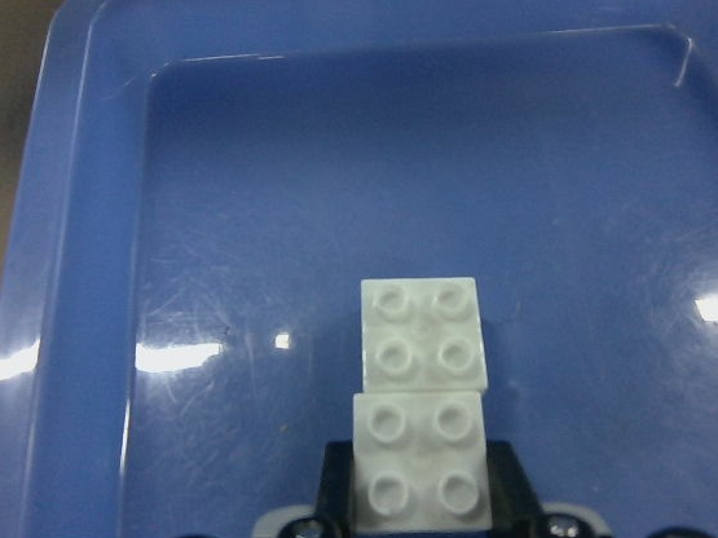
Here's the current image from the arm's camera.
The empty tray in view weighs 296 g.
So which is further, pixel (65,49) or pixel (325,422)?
pixel (65,49)
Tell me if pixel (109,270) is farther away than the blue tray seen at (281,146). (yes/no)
no
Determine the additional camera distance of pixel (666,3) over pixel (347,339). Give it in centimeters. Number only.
5.6
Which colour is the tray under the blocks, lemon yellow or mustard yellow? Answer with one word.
Blue
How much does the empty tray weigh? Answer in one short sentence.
The empty tray weighs 296 g.
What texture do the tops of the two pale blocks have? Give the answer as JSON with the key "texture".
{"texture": "raised round studs"}
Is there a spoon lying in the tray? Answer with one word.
No
